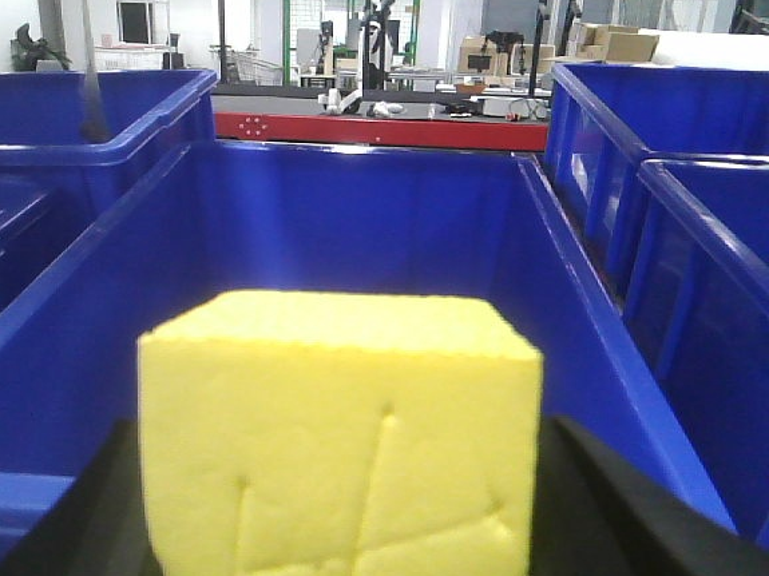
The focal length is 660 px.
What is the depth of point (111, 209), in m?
0.512
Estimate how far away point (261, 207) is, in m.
0.690
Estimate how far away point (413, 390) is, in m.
0.081
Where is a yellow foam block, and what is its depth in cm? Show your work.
Position in the image: (339, 441)
Edge pixels: (142, 458), (535, 458)
Size in pixels = 535 - 142 = 393 px
Physical size ~ 5.0 cm
Depth = focal length * physical size / size in pixels = 660 * 5.0 / 393 = 8.4 cm
